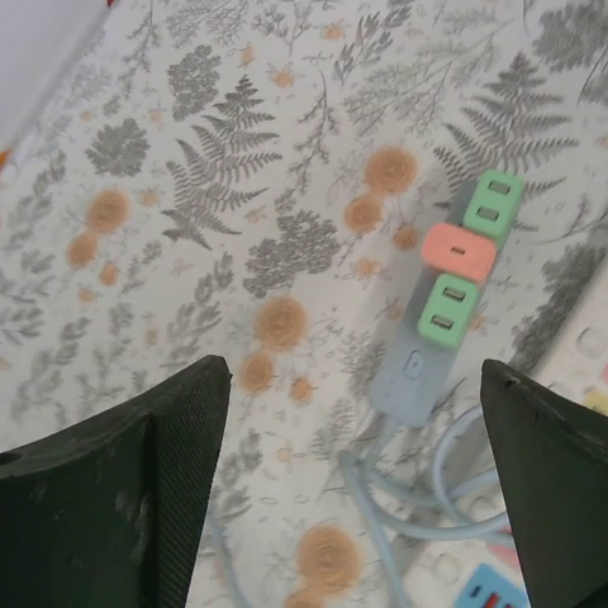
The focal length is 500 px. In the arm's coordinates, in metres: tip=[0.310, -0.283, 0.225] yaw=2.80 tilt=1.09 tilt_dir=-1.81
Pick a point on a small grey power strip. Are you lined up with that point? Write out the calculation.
Small grey power strip: pixel (407, 380)
Where the gripper would land, going straight down: (412, 391)
Gap right in the image ≈ -0.004 m
Gap up in the image ≈ 0.007 m
Image right, in the arm's axes = (cos(yaw), sin(yaw)) = (cos(2.80), sin(2.80)) = (-0.942, 0.335)
Image up, in the arm's axes = (-sin(yaw), cos(yaw)) = (-0.335, -0.942)
Move = gap right × image right + gap up × image up = -0.004 × (-0.942, 0.335) + 0.007 × (-0.335, -0.942) = (0.001, -0.008) m
New position = tip + move = (0.310, -0.283) + (0.001, -0.008) = (0.311, -0.291) m
Length of the move = √(0.001² + (-0.008)²) = 0.008 m
Lined up (within 0.02 m)? 0.008 < 0.02, so yes
